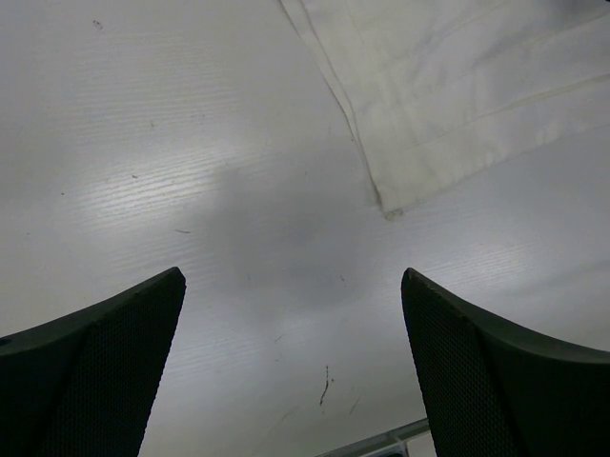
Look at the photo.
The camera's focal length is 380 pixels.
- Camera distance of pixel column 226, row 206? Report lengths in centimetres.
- Approx. 31.4 centimetres
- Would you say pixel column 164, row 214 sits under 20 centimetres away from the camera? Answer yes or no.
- No
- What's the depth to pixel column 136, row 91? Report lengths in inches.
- Approx. 11.4 inches
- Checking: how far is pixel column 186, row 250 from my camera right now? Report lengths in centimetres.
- Approx. 31.2 centimetres
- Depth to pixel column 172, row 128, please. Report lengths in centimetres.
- Approx. 29.8 centimetres
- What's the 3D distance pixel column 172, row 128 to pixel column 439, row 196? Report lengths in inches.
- Approx. 9.6 inches
